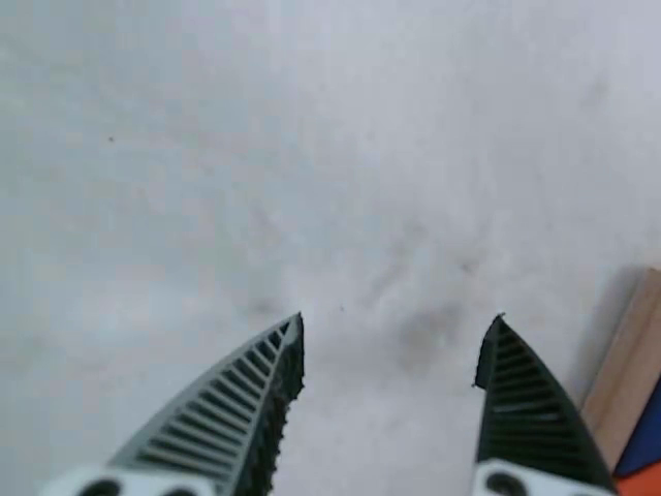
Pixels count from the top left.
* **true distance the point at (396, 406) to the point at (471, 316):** 1.3 inches
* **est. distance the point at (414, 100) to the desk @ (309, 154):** 1.1 inches
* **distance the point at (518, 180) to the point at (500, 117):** 0.6 inches
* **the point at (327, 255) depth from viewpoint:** 4.7 inches
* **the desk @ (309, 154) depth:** 4.4 inches
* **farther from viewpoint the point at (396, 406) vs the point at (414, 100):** The point at (396, 406)
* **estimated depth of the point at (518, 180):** 4.5 inches
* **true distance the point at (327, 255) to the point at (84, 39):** 3.0 inches
